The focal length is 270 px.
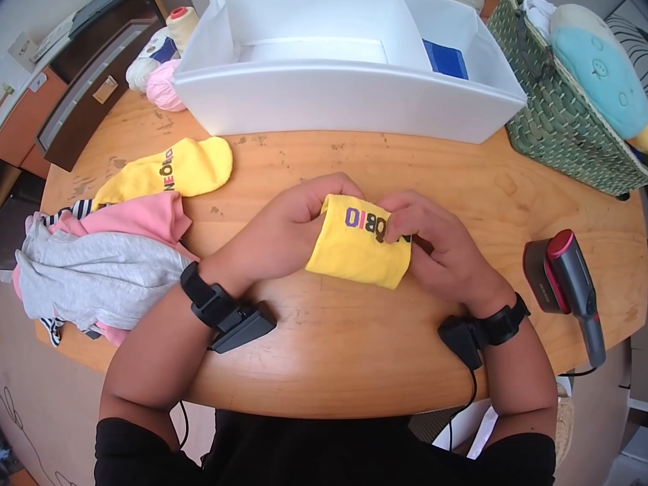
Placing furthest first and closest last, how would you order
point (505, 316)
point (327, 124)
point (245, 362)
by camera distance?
point (327, 124), point (245, 362), point (505, 316)

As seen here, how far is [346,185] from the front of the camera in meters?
0.231

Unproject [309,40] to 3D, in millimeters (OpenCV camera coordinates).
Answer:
(-22, -317, 324)

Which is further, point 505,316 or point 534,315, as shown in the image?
point 534,315

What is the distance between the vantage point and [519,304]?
0.223 meters

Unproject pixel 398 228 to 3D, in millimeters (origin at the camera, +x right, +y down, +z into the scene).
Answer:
(60, -12, 208)

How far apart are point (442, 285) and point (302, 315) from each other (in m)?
0.149

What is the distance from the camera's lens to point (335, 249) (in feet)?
0.717

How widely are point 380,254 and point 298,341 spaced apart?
133 mm

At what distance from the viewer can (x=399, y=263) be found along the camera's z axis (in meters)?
0.228

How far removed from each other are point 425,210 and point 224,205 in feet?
0.715

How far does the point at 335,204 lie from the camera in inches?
8.42

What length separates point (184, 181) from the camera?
0.283 meters

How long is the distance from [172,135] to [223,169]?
11.5 centimetres

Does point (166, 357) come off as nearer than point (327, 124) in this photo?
Yes

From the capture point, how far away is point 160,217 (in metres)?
0.243

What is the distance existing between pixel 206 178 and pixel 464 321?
33.3cm

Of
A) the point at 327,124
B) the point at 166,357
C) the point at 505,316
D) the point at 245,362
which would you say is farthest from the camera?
the point at 327,124

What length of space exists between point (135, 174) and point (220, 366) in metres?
0.264

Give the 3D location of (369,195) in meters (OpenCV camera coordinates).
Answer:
(0.053, -0.055, 0.301)

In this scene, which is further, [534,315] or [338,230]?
[534,315]

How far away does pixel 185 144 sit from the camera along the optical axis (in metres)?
0.284

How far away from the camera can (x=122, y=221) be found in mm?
227
